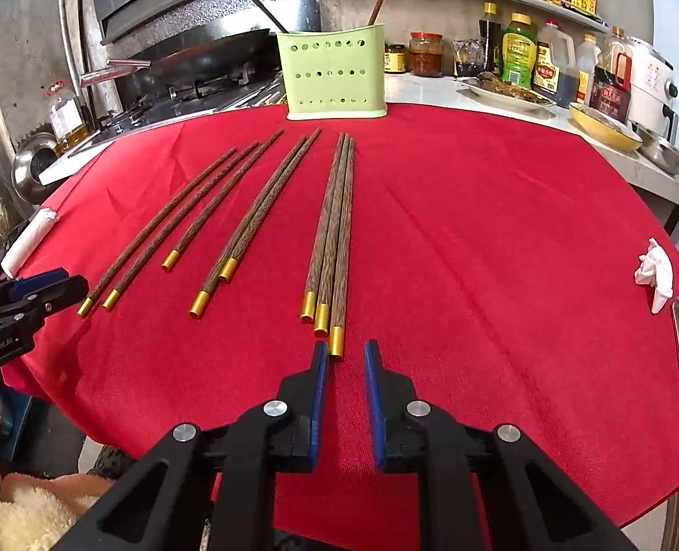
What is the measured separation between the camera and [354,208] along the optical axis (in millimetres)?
214

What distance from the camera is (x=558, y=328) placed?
0.131 meters

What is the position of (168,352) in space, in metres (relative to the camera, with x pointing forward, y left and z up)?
(0.140, 0.094, -0.042)

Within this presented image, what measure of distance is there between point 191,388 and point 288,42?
0.394 meters

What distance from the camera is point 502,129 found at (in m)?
0.328

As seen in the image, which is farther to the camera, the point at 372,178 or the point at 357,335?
the point at 372,178

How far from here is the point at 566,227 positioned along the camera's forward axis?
0.611 ft

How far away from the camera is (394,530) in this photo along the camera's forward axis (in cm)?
7.9

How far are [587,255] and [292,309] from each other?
212mm

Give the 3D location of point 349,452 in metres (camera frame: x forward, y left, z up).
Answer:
(0.104, -0.004, -0.071)

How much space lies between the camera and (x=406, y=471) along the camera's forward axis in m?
0.062

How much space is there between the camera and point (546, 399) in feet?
0.348

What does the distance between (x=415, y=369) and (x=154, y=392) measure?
13.2 cm

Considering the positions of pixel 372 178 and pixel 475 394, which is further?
pixel 372 178

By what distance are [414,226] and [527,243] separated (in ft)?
0.271

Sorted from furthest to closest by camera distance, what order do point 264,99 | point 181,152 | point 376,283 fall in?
point 264,99 → point 181,152 → point 376,283

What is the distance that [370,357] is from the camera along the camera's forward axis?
0.107m
